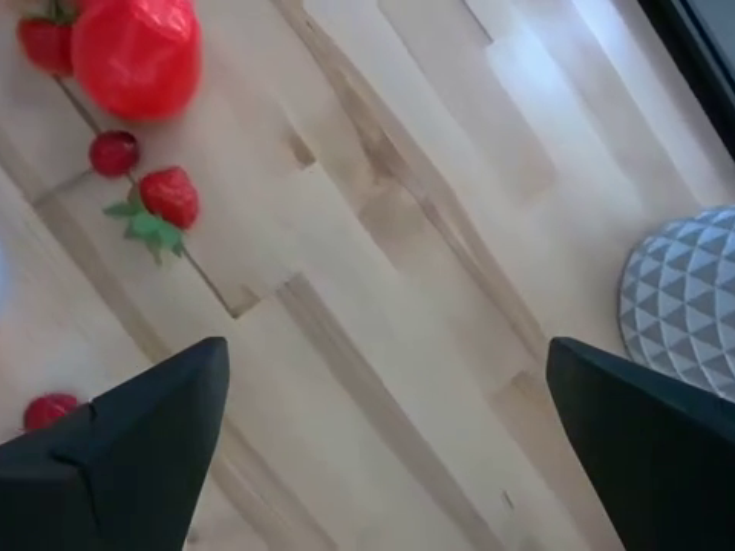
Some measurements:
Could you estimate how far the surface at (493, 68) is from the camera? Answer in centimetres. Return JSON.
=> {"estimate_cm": 31.8}
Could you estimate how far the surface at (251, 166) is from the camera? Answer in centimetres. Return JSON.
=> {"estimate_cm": 26.6}
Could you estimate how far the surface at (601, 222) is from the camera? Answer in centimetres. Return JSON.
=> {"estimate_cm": 33.3}
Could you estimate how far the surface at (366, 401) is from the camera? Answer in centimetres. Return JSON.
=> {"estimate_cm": 27.4}
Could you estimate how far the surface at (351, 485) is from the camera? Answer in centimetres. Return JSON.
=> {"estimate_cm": 26.7}
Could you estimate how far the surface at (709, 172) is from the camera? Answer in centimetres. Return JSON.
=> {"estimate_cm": 36.7}
